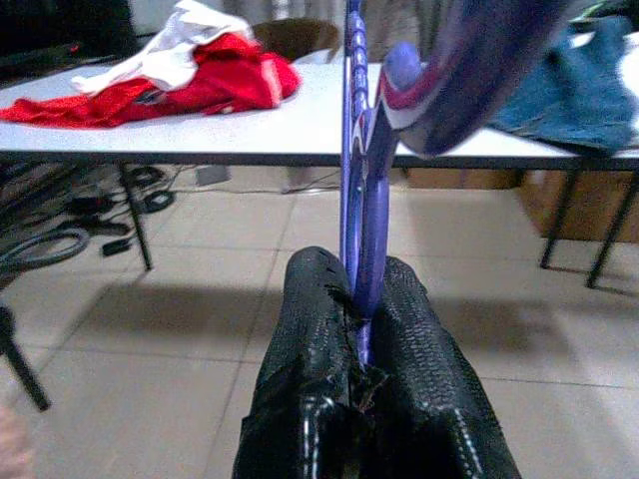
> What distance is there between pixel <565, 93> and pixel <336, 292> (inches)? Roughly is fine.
approximately 24 inches
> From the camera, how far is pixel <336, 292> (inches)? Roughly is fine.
approximately 3 inches
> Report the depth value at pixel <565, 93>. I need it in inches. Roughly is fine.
approximately 21 inches
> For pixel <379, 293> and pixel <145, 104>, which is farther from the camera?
pixel <145, 104>
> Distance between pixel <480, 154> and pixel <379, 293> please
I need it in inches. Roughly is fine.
approximately 19 inches
